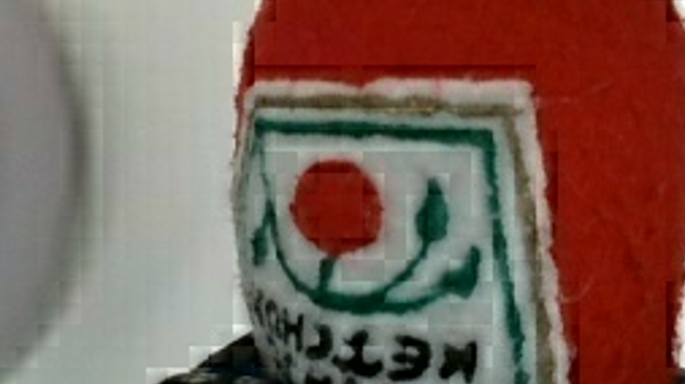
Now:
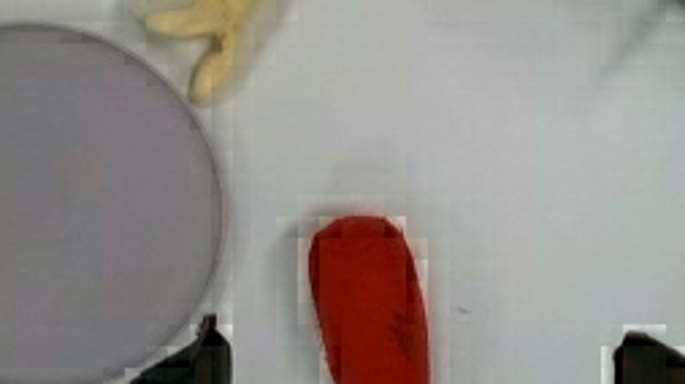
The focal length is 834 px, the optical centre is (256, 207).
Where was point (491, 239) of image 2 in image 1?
out of view
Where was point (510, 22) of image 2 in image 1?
out of view
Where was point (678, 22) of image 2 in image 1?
out of view
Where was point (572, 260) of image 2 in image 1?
out of view
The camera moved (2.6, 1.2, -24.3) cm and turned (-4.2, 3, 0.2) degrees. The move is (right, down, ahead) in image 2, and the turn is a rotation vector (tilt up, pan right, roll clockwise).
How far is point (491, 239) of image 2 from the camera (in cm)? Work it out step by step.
Match in image 1: out of view, so can't triangulate
Depth ≈ 51.2 cm
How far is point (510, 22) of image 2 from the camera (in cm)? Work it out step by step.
Match in image 1: out of view, so can't triangulate
Depth ≈ 52.0 cm
